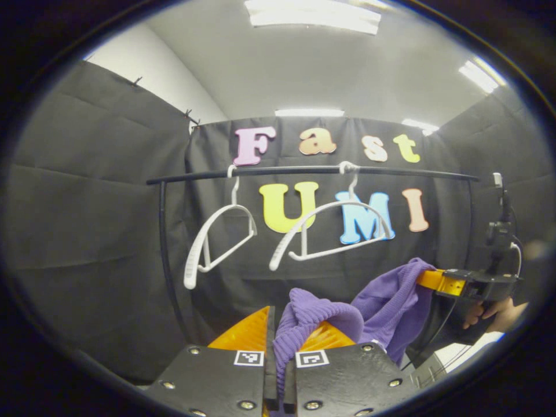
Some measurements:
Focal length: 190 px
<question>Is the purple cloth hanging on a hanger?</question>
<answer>No, it isn't.</answer>
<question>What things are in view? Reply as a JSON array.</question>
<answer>["white hangers", "black clothes rack", "purple cloth", "colorful letters", "black curtain", "grippers", "ceiling lights", "hand"]</answer>
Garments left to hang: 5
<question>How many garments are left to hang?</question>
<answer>5 garments</answer>
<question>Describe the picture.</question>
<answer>A fisheye view shows black and orange grippers holding a purple cloth in front of a rack with two white hangers, with colorful letters on a black curtain behind.</answer>
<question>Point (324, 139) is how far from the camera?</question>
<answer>112.2 cm</answer>
